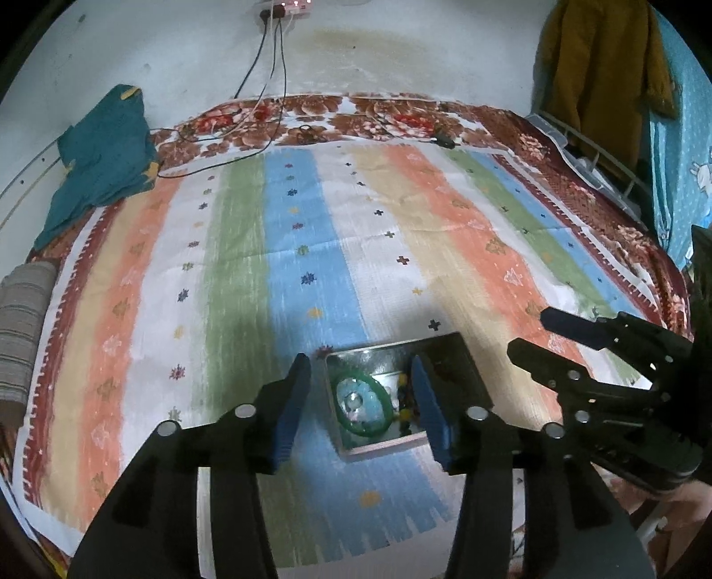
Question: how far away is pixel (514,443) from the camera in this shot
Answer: 62 mm

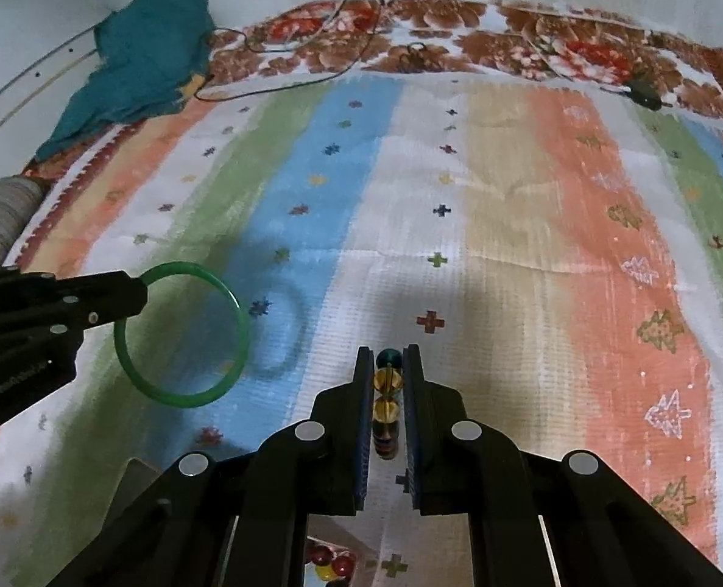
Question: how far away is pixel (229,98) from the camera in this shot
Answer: 595 mm

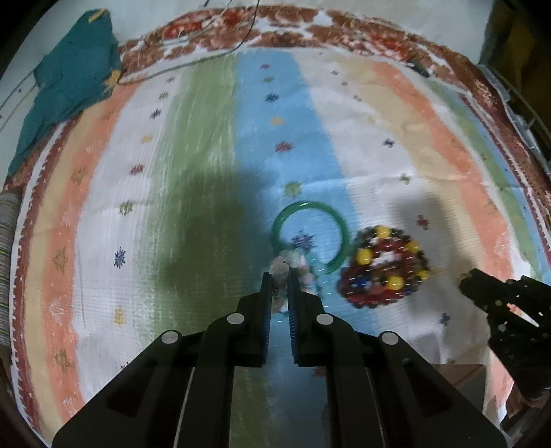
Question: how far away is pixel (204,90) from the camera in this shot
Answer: 286 mm

